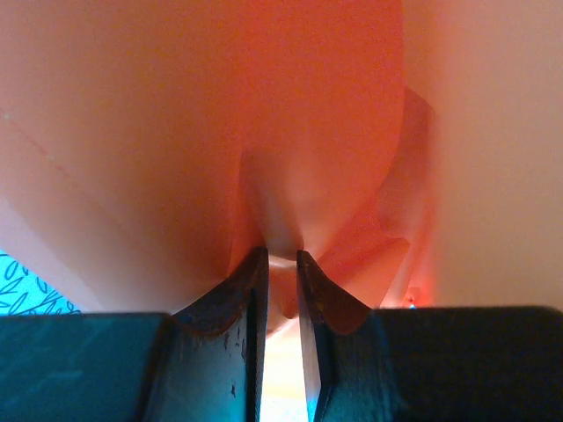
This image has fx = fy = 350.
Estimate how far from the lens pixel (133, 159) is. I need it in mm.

It's roughly 105 mm from the lens.

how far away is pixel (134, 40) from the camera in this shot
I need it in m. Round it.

About 0.09 m.

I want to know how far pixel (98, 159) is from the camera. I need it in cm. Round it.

About 10 cm.

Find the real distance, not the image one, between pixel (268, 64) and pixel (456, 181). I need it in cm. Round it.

Just about 8 cm.

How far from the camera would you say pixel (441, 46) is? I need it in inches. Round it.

4 in.

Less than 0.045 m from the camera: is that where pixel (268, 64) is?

No

